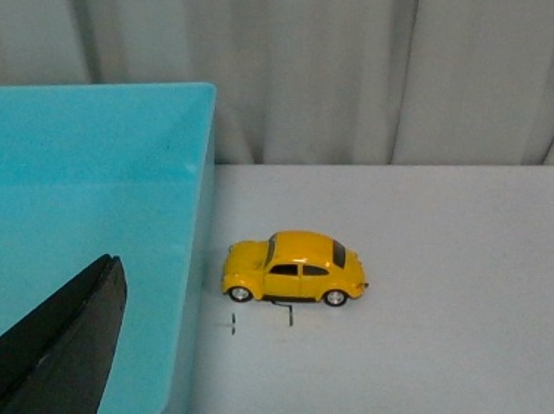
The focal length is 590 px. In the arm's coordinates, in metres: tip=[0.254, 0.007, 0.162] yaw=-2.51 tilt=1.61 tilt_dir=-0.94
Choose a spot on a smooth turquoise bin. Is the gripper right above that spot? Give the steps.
Smooth turquoise bin: at (194, 218)
Where the gripper would land: below the image
Gap right in the image ≈ -0.068 m
Gap up in the image ≈ 0.211 m
Image right, in the arm's axes = (cos(yaw), sin(yaw)) = (cos(-2.51), sin(-2.51)) = (-0.807, -0.590)
Image up, in the arm's axes = (-sin(yaw), cos(yaw)) = (0.590, -0.807)
Move = gap right · image right + gap up · image up = -0.068 · (-0.807, -0.590) + 0.211 · (0.590, -0.807) = (0.179, -0.130) m
Goal = tip + move = (0.254, 0.007) + (0.179, -0.130) = (0.433, -0.123) m
Length of the move = √(0.179² + (-0.130)²) = 0.221 m
Lined up (within 0.02 m)? 0.221 ≥ 0.02, so no
